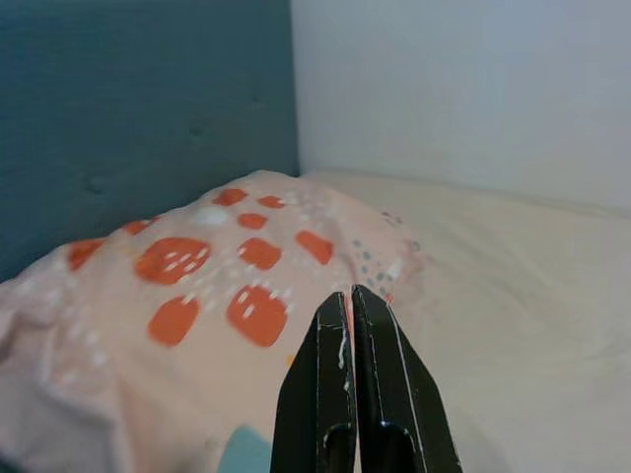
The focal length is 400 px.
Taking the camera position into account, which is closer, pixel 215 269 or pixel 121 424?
pixel 121 424

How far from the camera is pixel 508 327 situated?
2.101 feet

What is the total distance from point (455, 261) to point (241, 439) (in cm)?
56.7

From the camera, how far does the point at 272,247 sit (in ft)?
1.742

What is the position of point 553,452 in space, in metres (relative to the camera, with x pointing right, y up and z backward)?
(0.274, -0.253, -0.463)

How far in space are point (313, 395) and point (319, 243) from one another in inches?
19.62

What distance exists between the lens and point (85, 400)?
1.093 ft

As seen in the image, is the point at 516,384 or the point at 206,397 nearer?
the point at 206,397

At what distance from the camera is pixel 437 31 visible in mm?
869

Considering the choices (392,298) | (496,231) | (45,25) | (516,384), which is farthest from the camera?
(496,231)

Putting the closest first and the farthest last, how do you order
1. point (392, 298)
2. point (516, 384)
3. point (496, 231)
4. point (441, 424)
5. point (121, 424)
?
point (441, 424) → point (121, 424) → point (516, 384) → point (392, 298) → point (496, 231)

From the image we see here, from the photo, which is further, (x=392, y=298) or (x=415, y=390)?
(x=392, y=298)

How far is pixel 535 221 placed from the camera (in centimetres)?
89.8

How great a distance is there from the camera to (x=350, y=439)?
68 mm

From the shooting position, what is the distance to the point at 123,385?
1.141 ft

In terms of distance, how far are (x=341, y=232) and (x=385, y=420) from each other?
1.788 feet

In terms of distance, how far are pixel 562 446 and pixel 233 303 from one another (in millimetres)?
422

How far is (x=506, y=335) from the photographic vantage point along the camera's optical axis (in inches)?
24.62

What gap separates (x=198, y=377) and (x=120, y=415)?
2.68 inches

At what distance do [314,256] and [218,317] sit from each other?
0.171m

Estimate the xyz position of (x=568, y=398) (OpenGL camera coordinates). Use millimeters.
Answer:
(333, -217, -529)

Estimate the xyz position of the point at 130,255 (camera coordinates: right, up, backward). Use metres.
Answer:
(-0.216, -0.022, -0.456)

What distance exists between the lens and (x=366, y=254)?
0.609m
